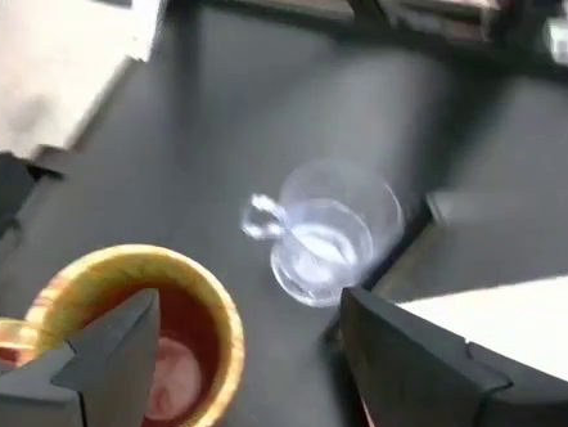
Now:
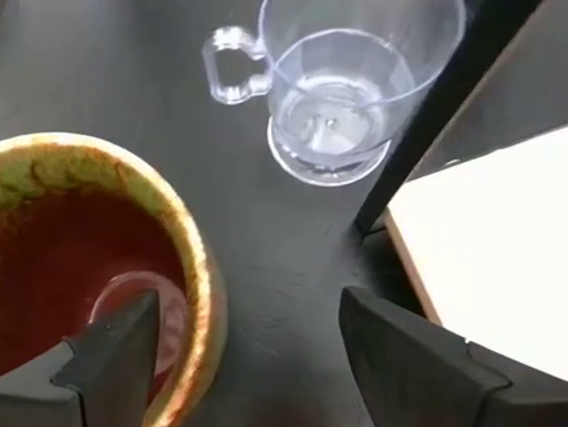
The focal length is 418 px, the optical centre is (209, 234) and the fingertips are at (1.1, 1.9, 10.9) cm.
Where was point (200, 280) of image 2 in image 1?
[235, 348]
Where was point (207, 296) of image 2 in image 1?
[238, 359]
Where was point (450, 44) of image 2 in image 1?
[395, 227]
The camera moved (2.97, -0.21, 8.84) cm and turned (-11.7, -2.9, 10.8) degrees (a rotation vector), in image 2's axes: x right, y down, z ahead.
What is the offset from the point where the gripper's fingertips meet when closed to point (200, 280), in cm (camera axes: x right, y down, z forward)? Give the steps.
Same point in image 1: (235, 348)
Lens distortion: small
Without the rotation = (235, 348) rotated by (11.7, 2.9, -10.8) degrees = (268, 252)
Parallax in x = 268 - 200 = 68 px
Pixels from centre = 268 - 209 = 59 px
Depth = (focal length * move right - pixels from centre * move ahead) / parallax = (418 * 2.97 - 59 * 8.84) / 68 = (1241.46 - 521.56) / 68 = 719.9 / 68 = 10.6 cm
Right of the camera = (x - centre x) * depth / focal length = (200 - 209) * 10.6 / 418 = -0.2 cm
Down from the camera = (y - centre y) * depth / focal length = (280 - 234) * 10.6 / 418 = 1.2 cm
Offset = (right, down, depth) - fingertips = (-0.2, 1.2, 10.6) - (1.1, 1.9, 10.9) = (-1.3, -0.7, -0.3) cm
If I closed now, would that point be between the fingertips? yes
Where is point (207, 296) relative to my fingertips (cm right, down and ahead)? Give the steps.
Same point in image 1: (238, 359)
Lens distortion: small
Without the rotation = (238, 359) rotated by (11.7, 2.9, -10.8) degrees = (272, 262)
Parallax in x = 272 - 207 = 65 px
Pixels from centre = 272 - 209 = 63 px
Depth = (focal length * move right - pixels from centre * move ahead) / parallax = (418 * 2.97 - 63 * 8.84) / 65 = (1241.46 - 556.92) / 65 = 684.54 / 65 = 10.5 cm
Right of the camera = (x - centre x) * depth / focal length = (207 - 209) * 10.5 / 418 = -0.1 cm
Down from the camera = (y - centre y) * depth / focal length = (296 - 234) * 10.5 / 418 = 1.6 cm
Offset = (right, down, depth) - fingertips = (-0.1, 1.6, 10.5) - (1.1, 1.9, 10.9) = (-1.2, -0.3, -0.4) cm
If I closed now, would that point be between the fingertips? yes
